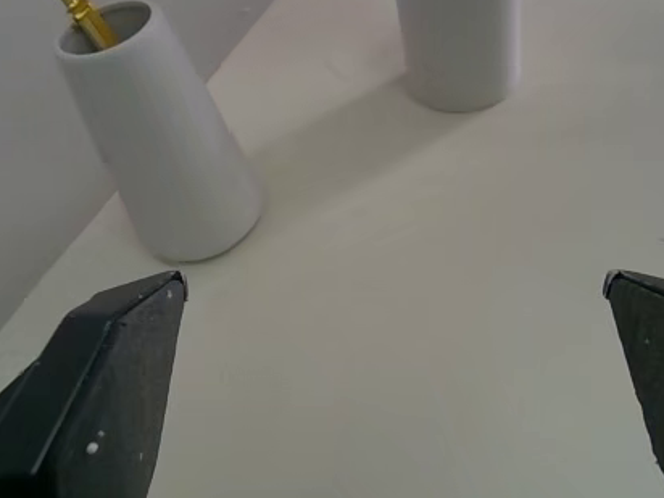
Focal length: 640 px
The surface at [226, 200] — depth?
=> It's about 36.3 centimeters away.
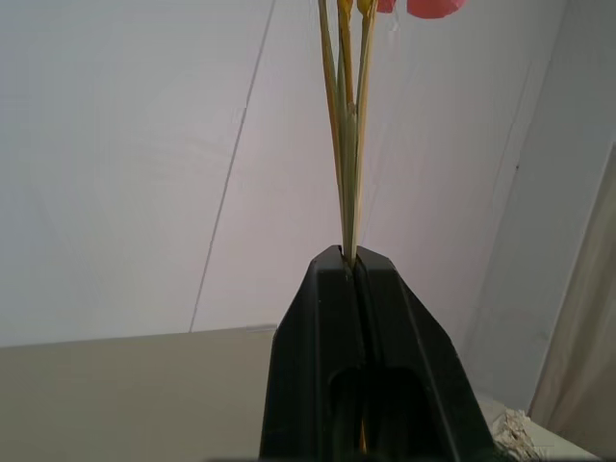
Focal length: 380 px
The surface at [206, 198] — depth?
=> It's about 56.5 centimeters away.
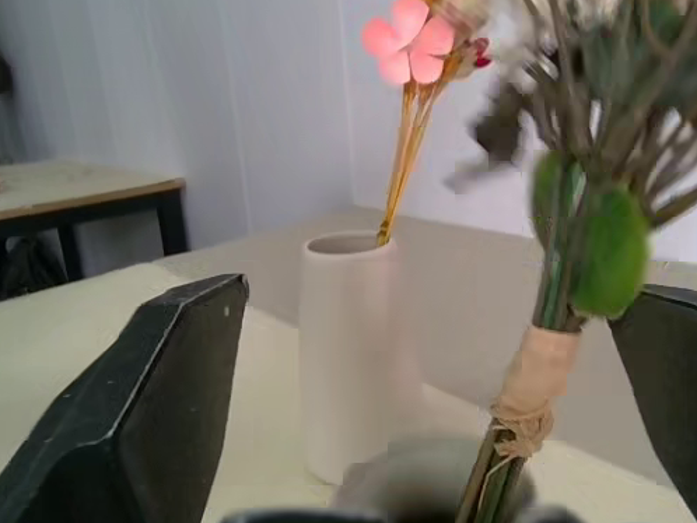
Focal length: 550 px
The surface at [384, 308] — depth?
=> It's about 30.8 centimeters away.
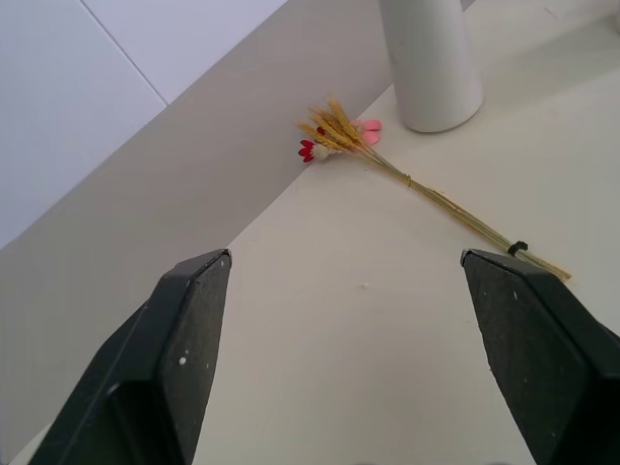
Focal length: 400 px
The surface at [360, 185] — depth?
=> It's about 39.2 centimeters away.
